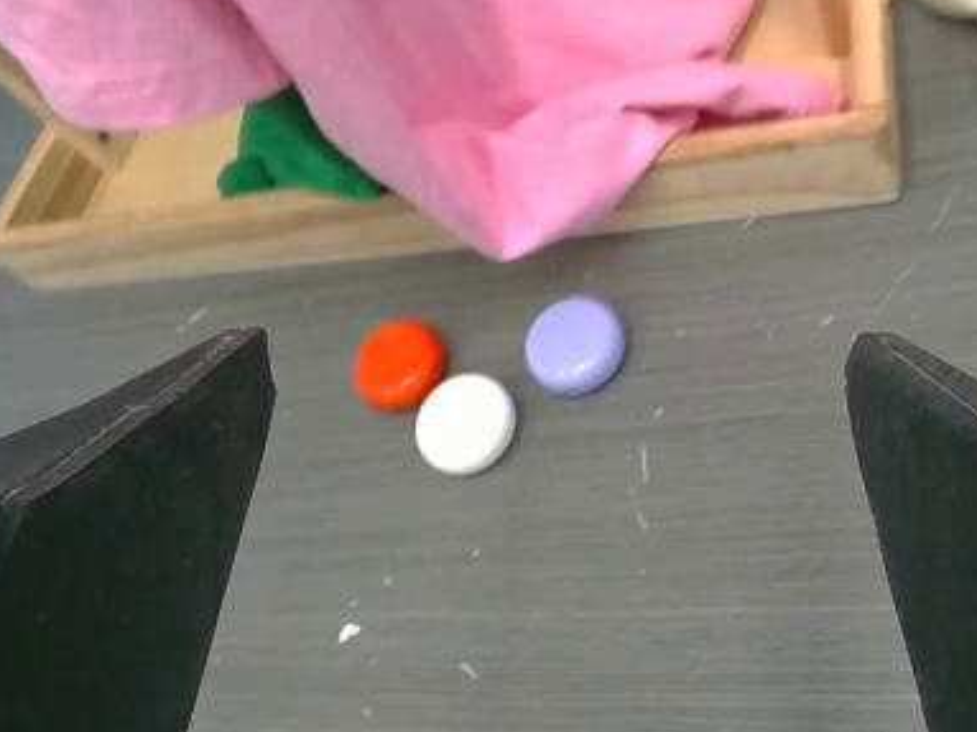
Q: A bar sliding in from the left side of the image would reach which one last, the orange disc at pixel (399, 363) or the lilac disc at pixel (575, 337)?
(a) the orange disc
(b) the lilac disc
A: b
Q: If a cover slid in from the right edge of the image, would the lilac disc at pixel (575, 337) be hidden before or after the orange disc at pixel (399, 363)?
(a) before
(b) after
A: a
